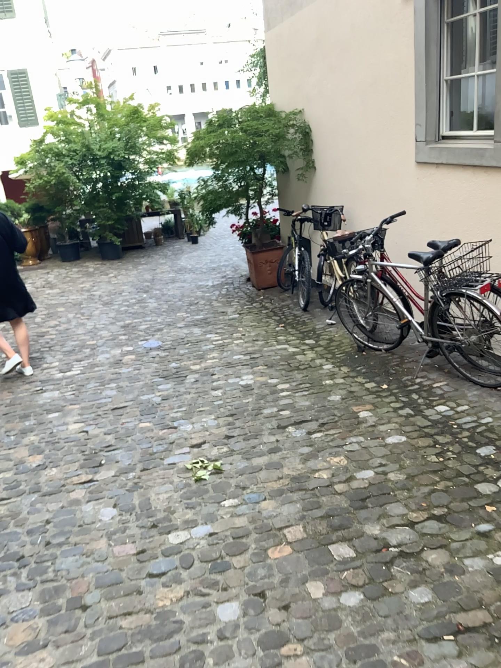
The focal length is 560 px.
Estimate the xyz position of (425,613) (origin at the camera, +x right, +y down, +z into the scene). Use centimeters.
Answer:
(60, 98, 191)

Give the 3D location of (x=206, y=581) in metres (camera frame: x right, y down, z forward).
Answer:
(-0.17, 0.98, 2.16)

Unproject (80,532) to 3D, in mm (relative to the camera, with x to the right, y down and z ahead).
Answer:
(-771, 941, 2559)

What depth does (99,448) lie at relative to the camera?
337 centimetres

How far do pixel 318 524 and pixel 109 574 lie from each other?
2.94 feet

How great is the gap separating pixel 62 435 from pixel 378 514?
2099 mm

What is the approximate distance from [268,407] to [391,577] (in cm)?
176

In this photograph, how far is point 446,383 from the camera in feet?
12.5

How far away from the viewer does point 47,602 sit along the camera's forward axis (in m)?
2.13

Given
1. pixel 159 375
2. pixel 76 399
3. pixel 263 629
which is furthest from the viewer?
pixel 159 375

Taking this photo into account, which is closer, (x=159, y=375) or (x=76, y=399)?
(x=76, y=399)

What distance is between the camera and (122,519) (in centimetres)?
263

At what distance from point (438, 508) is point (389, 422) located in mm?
908

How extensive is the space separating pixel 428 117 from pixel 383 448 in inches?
103

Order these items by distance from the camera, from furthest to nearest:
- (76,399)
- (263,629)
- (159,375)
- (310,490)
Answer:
1. (159,375)
2. (76,399)
3. (310,490)
4. (263,629)

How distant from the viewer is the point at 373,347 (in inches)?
181

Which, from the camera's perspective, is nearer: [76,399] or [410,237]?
[76,399]

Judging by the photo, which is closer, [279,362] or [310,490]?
[310,490]

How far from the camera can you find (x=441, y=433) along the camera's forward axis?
3.15 m

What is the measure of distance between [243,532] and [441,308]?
7.15 feet

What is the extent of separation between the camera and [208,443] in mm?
3322

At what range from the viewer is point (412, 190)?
4707 millimetres

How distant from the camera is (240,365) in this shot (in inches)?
183
